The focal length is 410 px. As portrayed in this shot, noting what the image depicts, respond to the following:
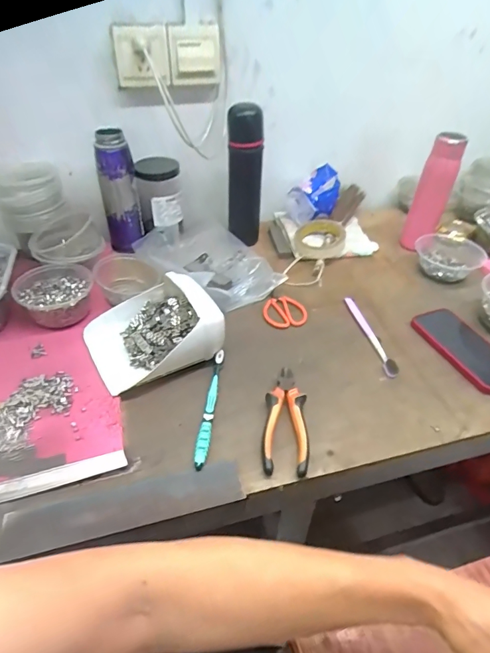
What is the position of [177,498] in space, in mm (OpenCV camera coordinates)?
(-71, 183, 436)

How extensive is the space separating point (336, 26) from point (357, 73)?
119mm

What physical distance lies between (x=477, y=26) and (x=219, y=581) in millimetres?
1086

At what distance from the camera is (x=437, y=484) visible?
3.767ft

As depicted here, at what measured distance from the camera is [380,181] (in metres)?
1.056

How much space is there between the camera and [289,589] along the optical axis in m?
0.288

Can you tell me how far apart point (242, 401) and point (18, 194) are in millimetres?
532

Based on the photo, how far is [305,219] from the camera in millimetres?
856

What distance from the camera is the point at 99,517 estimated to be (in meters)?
0.425

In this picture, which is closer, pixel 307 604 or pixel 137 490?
pixel 307 604

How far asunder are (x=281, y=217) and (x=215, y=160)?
0.185 metres

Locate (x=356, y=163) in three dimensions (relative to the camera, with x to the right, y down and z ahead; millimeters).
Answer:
(280, -410, 1034)

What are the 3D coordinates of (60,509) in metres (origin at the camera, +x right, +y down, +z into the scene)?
(-0.194, 0.192, 0.432)

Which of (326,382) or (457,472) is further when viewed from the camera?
(457,472)

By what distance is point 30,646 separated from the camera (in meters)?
0.224

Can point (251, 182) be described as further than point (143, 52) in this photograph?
Yes

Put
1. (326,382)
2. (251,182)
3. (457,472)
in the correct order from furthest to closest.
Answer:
(457,472)
(251,182)
(326,382)

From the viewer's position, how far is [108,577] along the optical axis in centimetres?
27.6

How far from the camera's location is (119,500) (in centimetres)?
43.9

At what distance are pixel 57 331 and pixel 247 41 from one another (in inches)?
23.11

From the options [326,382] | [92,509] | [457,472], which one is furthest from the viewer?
[457,472]

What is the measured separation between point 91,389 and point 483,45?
103.1cm

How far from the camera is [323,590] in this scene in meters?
0.287
